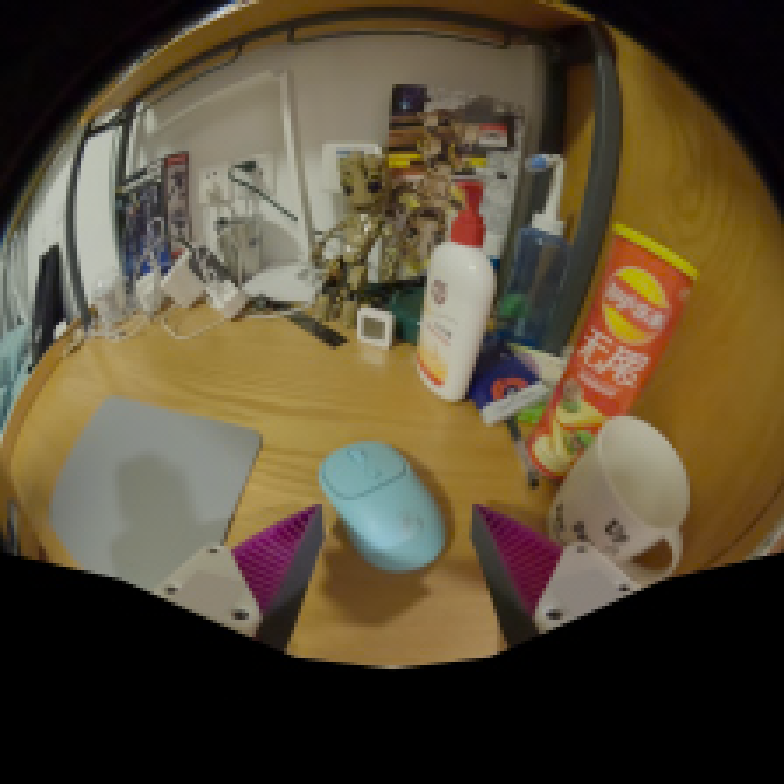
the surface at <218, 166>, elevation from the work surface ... 24.1 cm
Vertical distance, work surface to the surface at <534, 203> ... 19.0 cm
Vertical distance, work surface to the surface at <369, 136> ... 26.6 cm
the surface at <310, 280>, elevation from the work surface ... 3.0 cm
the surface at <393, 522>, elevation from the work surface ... 3.1 cm
